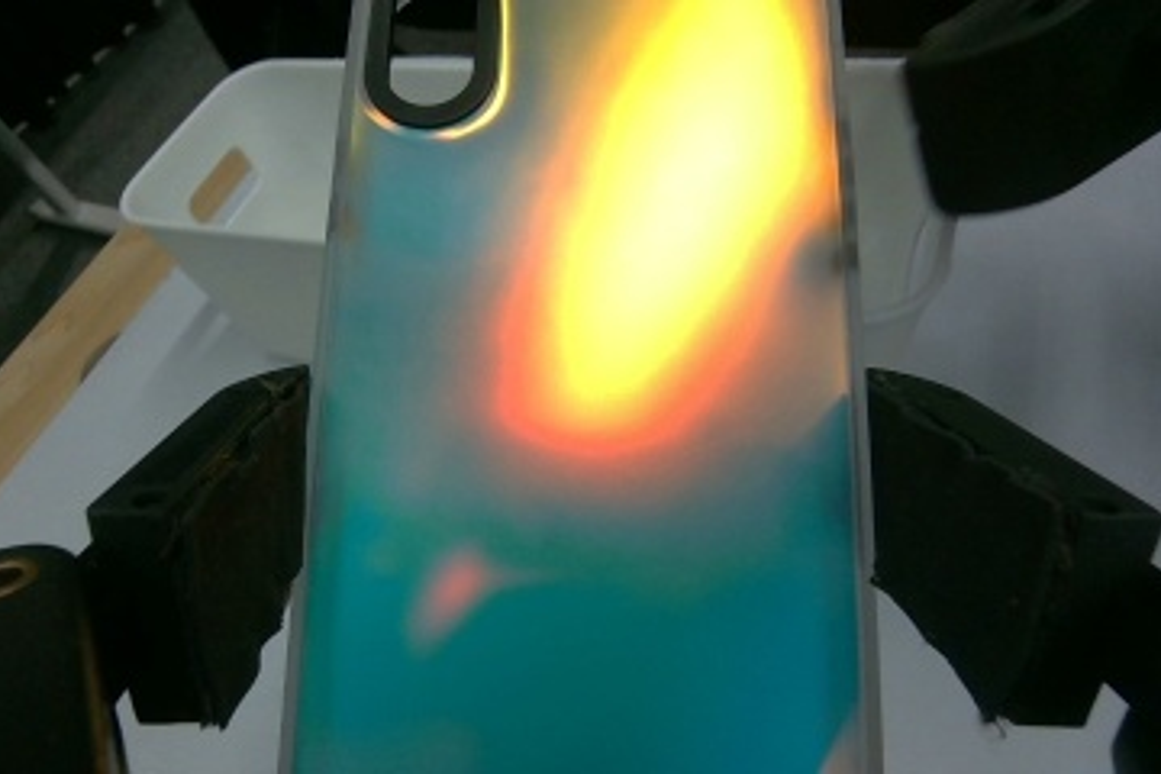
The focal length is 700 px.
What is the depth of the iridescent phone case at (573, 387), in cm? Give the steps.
Actual size ~ 6.3 cm
Edges: (320, 387), (853, 387)
Size in pixels = 853 - 320 = 533 px
Distance from the camera = focal length * actual size / size in pixels = 700 * 6.3 / 533 = 8.3 cm
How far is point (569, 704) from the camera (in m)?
0.077
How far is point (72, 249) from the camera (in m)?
1.581
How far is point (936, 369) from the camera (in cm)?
25.1
